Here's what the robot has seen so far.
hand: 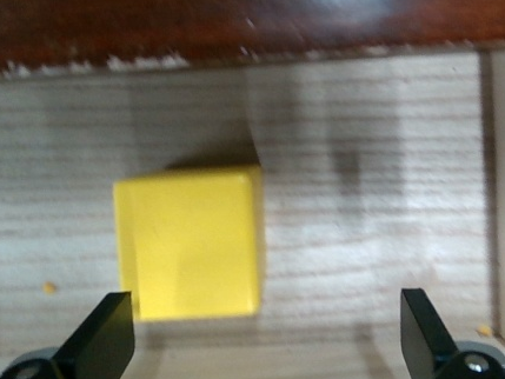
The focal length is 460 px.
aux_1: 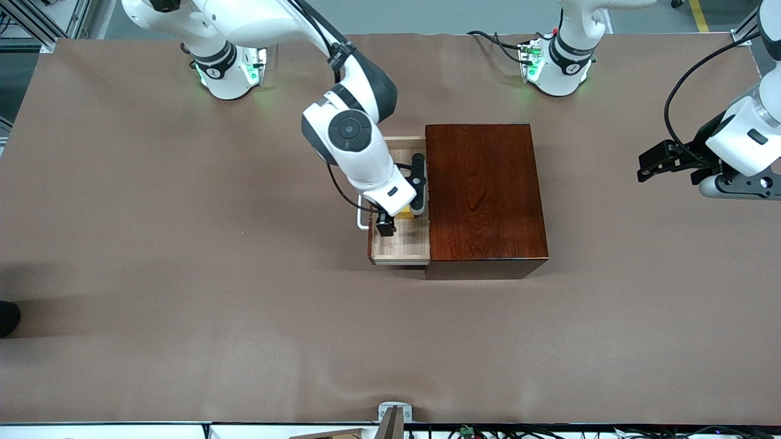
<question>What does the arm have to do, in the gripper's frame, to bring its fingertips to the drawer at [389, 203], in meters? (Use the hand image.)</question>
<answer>right: 0.053 / up: 0.023 / forward: 0.046</answer>
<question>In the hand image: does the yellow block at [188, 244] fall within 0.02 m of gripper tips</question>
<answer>no</answer>
